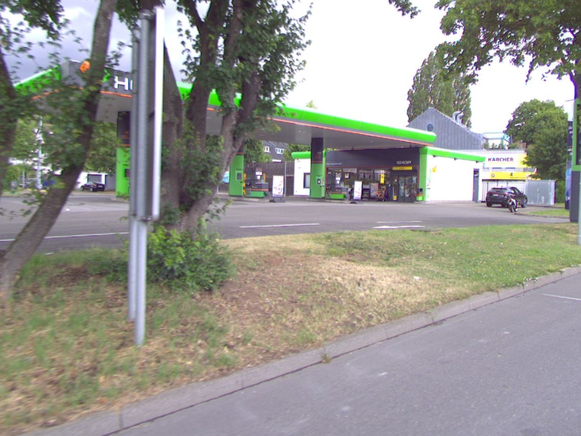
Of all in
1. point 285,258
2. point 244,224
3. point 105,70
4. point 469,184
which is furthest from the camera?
point 469,184

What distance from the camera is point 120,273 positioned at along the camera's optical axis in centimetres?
566

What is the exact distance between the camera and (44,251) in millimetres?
6674

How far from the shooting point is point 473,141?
74.6 m

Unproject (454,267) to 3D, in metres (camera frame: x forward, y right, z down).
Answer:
(8.73, 2.88, 0.83)

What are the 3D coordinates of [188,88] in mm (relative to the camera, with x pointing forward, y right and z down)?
(6786, -1415, -1721)

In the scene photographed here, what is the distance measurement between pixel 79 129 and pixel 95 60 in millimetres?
658

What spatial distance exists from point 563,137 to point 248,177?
1157 inches

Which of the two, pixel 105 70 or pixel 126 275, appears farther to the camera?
pixel 126 275

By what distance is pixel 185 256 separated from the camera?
5.58 m

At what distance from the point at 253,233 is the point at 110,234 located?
9.76 ft

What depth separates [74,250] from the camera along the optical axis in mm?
7062

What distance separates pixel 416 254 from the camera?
30.7 feet

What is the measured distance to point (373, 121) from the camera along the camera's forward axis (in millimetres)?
32748

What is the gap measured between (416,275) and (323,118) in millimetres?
22744

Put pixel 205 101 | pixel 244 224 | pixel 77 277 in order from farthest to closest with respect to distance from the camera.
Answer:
pixel 244 224 > pixel 205 101 > pixel 77 277

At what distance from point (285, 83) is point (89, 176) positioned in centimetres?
234

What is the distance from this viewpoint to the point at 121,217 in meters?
6.01

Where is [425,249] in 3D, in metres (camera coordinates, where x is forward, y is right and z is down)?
(10.10, 2.74, 0.60)

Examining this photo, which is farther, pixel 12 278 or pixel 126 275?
pixel 126 275

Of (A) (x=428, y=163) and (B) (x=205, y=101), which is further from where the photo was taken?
(A) (x=428, y=163)

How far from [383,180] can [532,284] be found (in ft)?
111

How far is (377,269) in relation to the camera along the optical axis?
7.81 meters
